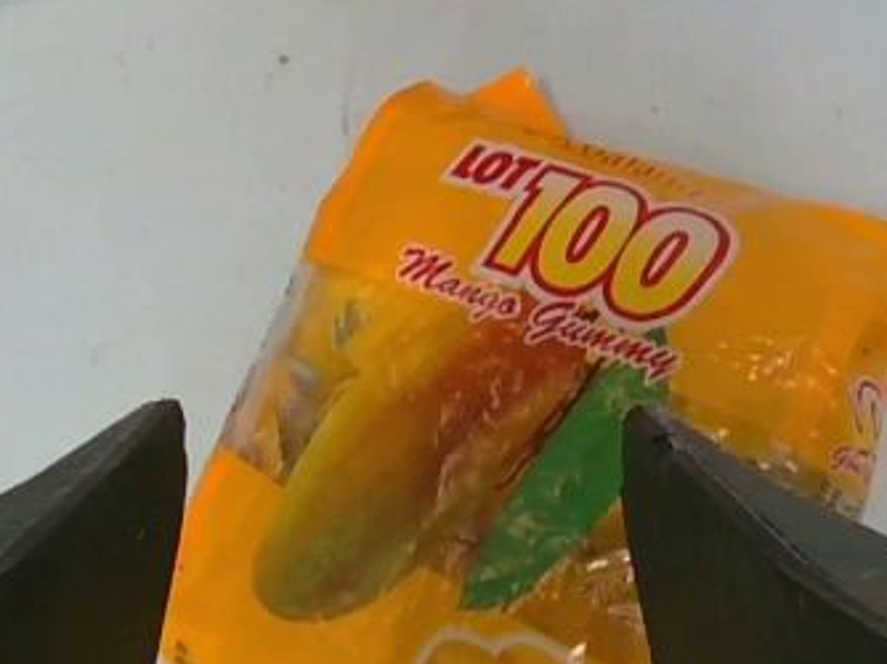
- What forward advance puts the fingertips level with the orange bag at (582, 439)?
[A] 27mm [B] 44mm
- A
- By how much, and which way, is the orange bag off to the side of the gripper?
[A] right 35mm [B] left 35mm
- A
